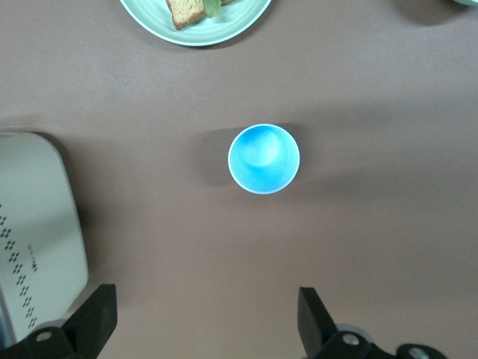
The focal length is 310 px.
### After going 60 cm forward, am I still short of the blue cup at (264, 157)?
no

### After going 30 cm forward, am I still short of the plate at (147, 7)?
no

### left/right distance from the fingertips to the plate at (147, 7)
82 mm left

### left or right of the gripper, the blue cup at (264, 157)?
right

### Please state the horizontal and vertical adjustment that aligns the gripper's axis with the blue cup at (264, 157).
60 mm right, 79 mm up

